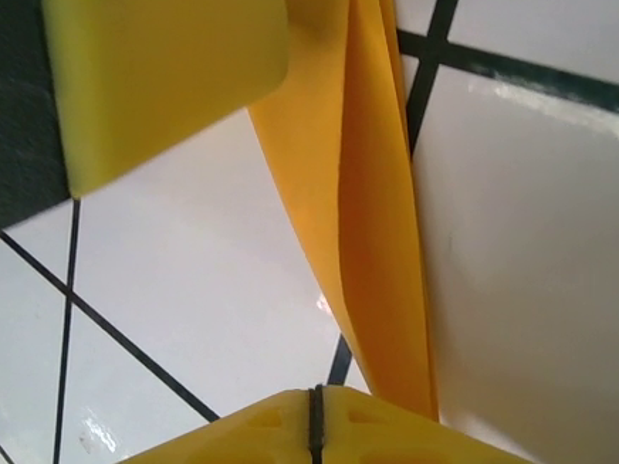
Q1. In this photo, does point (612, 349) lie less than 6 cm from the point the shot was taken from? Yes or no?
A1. no

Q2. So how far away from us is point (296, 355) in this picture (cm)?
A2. 12 cm

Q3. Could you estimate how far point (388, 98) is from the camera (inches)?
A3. 4 in

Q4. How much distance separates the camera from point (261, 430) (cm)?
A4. 8 cm

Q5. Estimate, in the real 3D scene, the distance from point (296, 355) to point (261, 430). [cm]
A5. 5 cm

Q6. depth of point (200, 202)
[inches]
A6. 5 in

